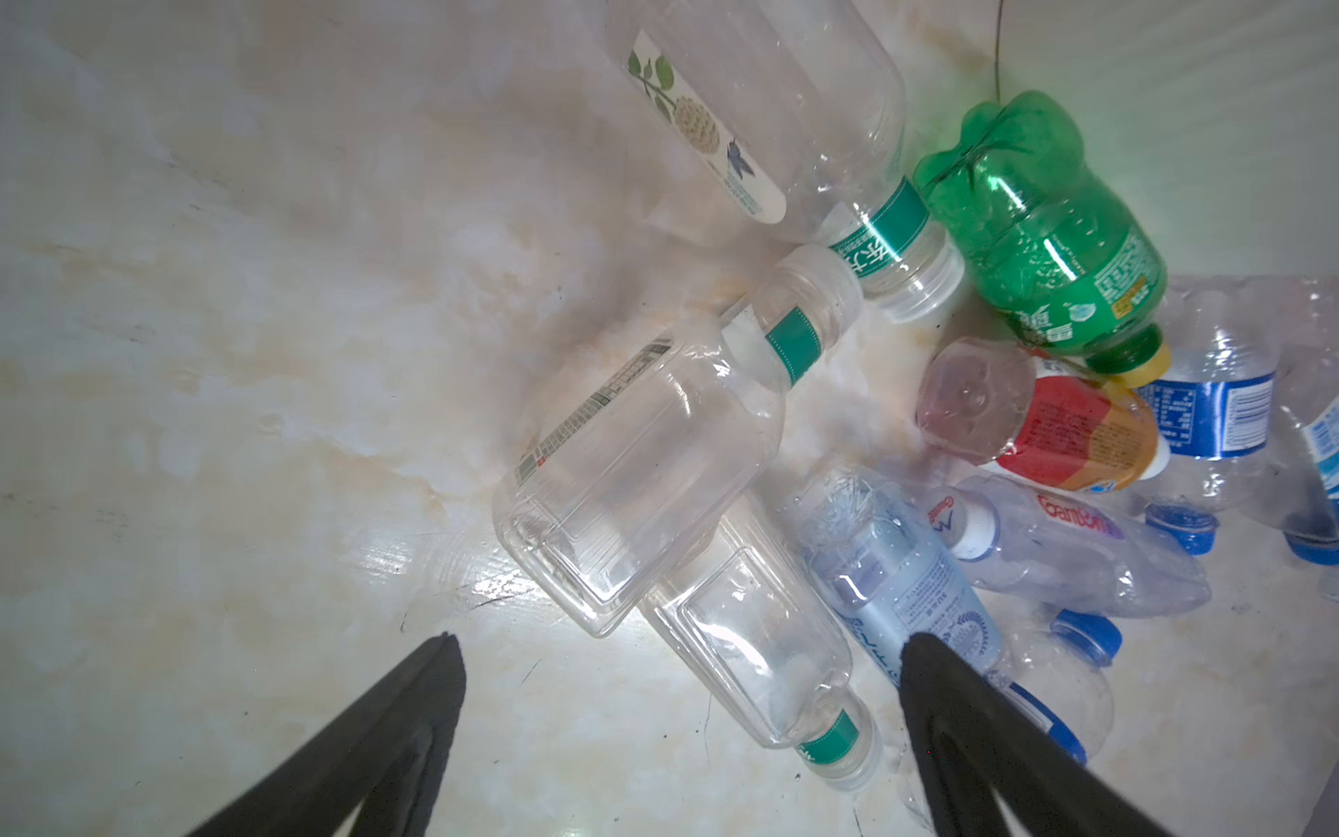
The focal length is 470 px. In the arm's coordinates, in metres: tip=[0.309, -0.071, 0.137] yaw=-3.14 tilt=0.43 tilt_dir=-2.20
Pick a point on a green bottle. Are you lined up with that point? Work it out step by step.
Green bottle: at (1071, 268)
Where the gripper would land: (617, 526)
Offset right in the picture ~ 0.194 m
Offset up in the picture ~ 0.089 m
Picture right, in the arm's axes = (cos(yaw), sin(yaw)) = (cos(-3.14), sin(-3.14)) = (-1.000, -0.002)
Picture up, in the arm's axes = (-sin(yaw), cos(yaw)) = (0.002, -1.000)
Move = offset right * picture right + offset up * picture up = 0.194 * (-1.000, -0.002) + 0.089 * (0.002, -1.000) = (-0.194, -0.089) m
Target = tip + move = (0.309, -0.071) + (-0.194, -0.089) = (0.115, -0.160) m
Distance to move = sqrt((-0.194)**2 + (-0.089)**2) = 0.213 m
Lined up (within 0.02 m)? 0.213 >= 0.02, so no
